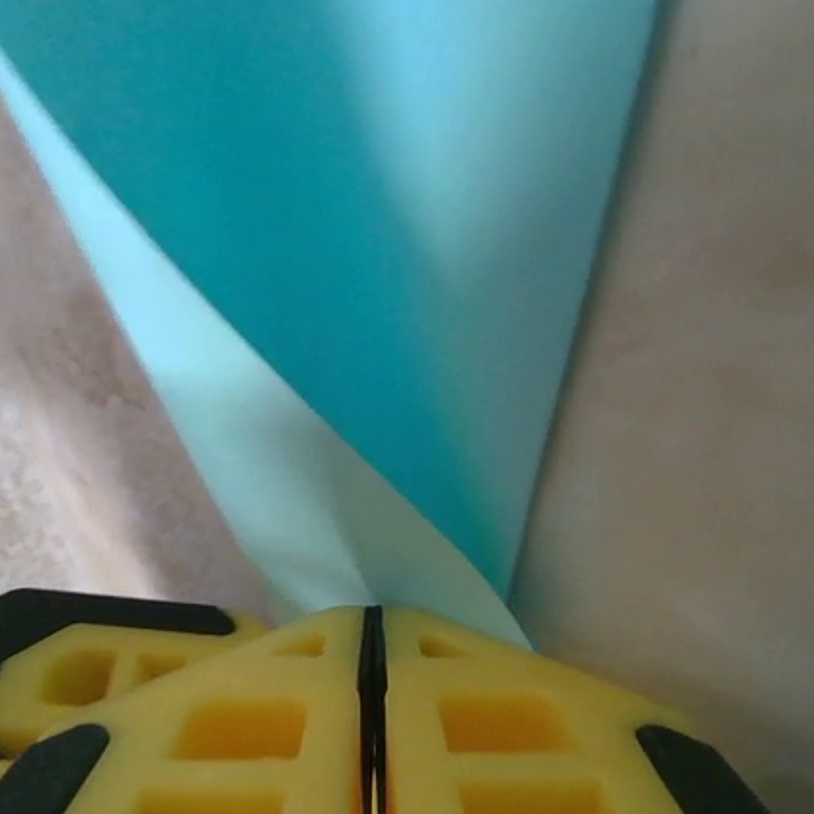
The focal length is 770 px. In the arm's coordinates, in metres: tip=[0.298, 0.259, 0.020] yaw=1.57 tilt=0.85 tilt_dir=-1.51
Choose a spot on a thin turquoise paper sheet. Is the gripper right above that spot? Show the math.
Thin turquoise paper sheet: pixel (353, 92)
Where the gripper would land: (435, 603)
Gap right in the image ≈ -0.004 m
Gap up in the image ≈ 0.064 m
Image right, in the arm's axes = (cos(yaw), sin(yaw)) = (cos(1.57), sin(1.57)) = (0.001, 1.000)
Image up, in the arm's axes = (-sin(yaw), cos(yaw)) = (-1.000, 0.001)
Move = gap right × image right + gap up × image up = -0.004 × (0.001, 1.000) + 0.064 × (-1.000, 0.001) = (-0.064, -0.004) m
Target = tip + move = (0.298, 0.259) + (-0.064, -0.004) = (0.234, 0.255) m
Length of the move = √((-0.064)² + (-0.004)²) = 0.064 m
Lined up (within 0.02 m)? 0.064 ≥ 0.02, so no
